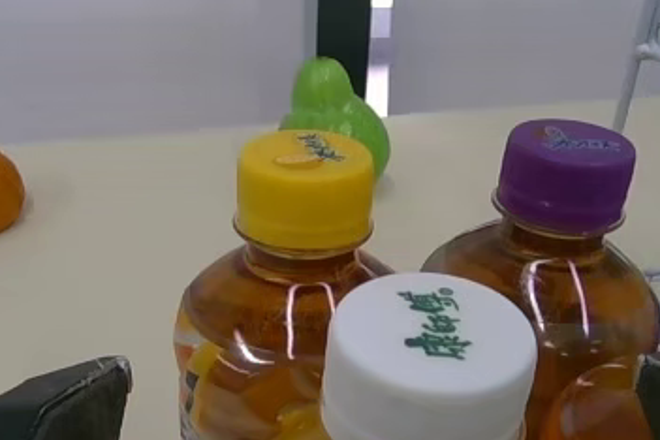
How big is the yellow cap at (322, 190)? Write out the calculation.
True size ≈ 2.8 cm
Endpoints: (237, 187), (370, 192)
Size in the image = sqrt((370 - 237)^2 + (192 - 187)^2) = 133 px
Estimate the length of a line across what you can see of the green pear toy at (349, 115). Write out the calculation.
True size ≈ 6.7 cm
Endpoints: (294, 88), (389, 134)
Size in the image = sqrt((389 - 294)^2 + (134 - 88)^2) = 106 px
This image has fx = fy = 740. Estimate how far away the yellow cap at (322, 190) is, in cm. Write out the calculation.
Depth = focal length * true size / size in the image = 740 * 2.8 / 133 = 15.6 cm
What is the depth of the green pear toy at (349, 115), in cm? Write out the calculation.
Depth = focal length * true size / size in the image = 740 * 6.7 / 106 = 46.8 cm
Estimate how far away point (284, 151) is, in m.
0.157
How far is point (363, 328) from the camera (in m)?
0.101
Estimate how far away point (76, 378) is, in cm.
8.8
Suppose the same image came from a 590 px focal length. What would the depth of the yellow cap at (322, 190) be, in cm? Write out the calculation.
Depth = focal length * true size / size in the image = 590 * 2.8 / 133 = 12.4 cm
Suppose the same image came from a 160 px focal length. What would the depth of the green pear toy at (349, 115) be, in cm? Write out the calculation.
Depth = focal length * true size / size in the image = 160 * 6.7 / 106 = 10.1 cm
